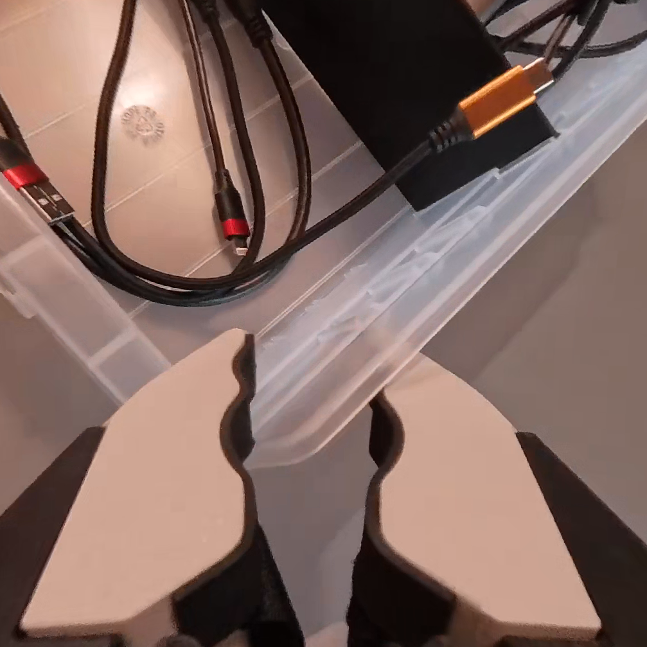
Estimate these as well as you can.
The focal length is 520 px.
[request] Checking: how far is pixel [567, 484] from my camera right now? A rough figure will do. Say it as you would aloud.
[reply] eight centimetres
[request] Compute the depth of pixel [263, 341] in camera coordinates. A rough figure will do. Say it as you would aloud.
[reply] twenty centimetres
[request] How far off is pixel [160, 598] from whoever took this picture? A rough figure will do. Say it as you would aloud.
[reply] six centimetres
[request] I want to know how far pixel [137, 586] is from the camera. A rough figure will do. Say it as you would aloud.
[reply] six centimetres
